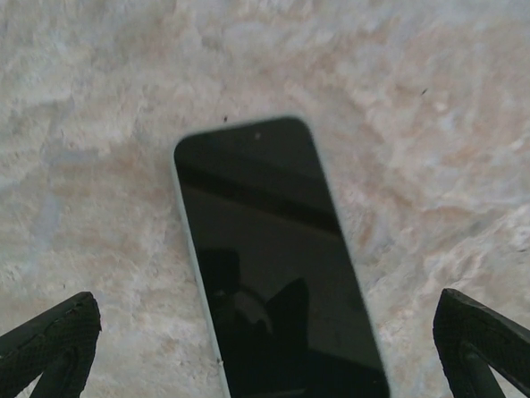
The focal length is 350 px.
The gripper's remaining advance to be level with the pale grey-green rubbery case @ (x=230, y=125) is one hundred six millimetres.
The up/down move of the end effector in its own frame that lines it up with the phone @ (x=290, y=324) is fifty-four millimetres down.
Depth-wise, along the approach, the phone lies in front of the fingers by forty-three millimetres.
The in-plane displacement between the gripper axis and the pale grey-green rubbery case amounts to eighteen millimetres left and nineteen millimetres up.
The off-center distance of the phone from the gripper centerline is eleven millimetres right.
